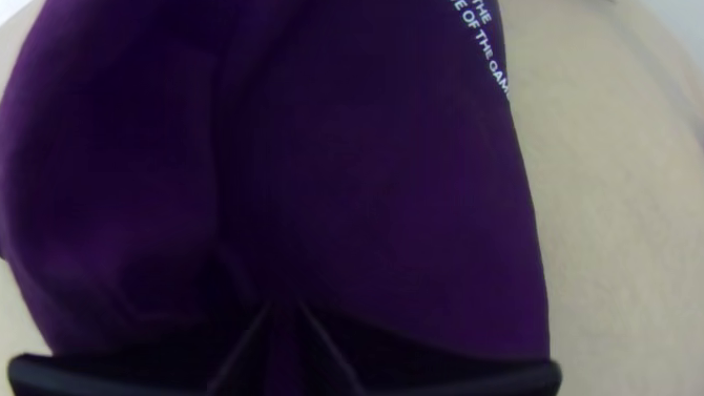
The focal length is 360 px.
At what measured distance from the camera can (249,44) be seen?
0.13m

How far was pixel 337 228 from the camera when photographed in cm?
14.1

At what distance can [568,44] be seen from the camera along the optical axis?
26.8 cm

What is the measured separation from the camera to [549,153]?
209 mm

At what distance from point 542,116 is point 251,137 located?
195 mm

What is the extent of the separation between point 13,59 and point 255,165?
10.30 inches

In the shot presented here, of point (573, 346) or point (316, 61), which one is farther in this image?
point (573, 346)

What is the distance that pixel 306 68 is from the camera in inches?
5.46

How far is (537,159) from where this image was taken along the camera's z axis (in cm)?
20.5

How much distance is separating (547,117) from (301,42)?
0.18 metres

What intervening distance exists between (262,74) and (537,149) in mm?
171

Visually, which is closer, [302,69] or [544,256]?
[302,69]

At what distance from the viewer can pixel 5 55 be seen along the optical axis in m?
0.18

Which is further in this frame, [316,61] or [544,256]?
[544,256]

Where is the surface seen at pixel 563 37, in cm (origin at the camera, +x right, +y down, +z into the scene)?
(20.4, -14.7, 27.1)

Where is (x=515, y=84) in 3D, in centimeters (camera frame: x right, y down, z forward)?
(11.7, -7.9, 22.7)

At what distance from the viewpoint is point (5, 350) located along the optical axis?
111 millimetres

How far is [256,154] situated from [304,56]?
4.5cm

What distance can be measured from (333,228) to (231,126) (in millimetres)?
56

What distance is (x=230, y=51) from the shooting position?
0.418ft

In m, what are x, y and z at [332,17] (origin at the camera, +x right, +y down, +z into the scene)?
(-0.005, -0.077, 0.142)
